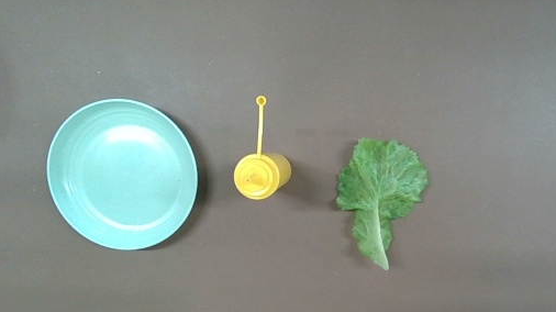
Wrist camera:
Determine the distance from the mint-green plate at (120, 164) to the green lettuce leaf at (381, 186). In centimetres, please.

About 35.4 centimetres.

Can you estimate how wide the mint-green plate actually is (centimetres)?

About 19.5 centimetres across.

